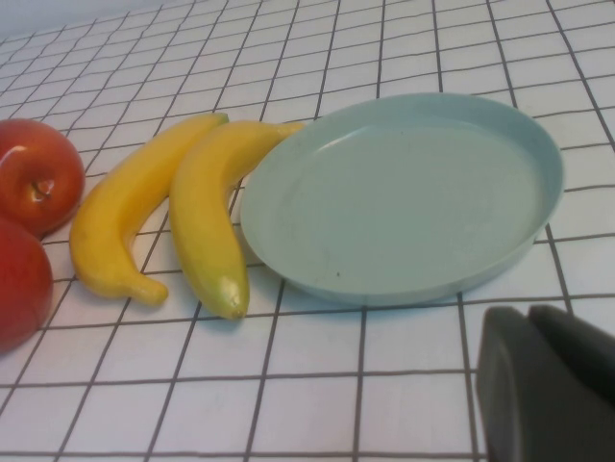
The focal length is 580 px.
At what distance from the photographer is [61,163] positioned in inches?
16.08

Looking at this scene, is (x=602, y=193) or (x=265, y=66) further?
(x=265, y=66)

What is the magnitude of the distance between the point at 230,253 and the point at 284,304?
39 mm

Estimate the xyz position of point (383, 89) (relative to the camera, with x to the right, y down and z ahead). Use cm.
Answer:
(6.0, -11.9, 45.2)

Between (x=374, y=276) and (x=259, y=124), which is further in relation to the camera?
(x=259, y=124)

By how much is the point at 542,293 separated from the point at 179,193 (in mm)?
204

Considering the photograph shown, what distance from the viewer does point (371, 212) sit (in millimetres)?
337

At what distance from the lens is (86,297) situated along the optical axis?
35.9cm

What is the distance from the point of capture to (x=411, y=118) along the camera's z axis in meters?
0.385

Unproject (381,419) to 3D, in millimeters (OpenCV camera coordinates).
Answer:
(32, 73, 243)

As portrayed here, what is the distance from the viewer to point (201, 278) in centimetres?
29.3

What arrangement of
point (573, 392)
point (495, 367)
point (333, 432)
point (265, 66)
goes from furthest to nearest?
1. point (265, 66)
2. point (333, 432)
3. point (495, 367)
4. point (573, 392)

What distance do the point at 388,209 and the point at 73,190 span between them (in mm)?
231

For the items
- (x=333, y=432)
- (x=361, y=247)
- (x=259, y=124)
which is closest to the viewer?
(x=333, y=432)

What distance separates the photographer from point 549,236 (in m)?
0.294

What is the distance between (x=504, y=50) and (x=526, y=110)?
0.288ft

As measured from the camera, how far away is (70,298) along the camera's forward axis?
14.46 inches

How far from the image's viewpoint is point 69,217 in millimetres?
426

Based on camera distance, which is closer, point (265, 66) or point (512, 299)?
point (512, 299)

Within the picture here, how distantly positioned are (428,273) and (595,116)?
165 mm

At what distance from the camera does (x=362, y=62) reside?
497 mm

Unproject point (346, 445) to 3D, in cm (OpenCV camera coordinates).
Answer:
(1.7, 8.4, 24.4)

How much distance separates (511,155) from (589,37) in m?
0.165
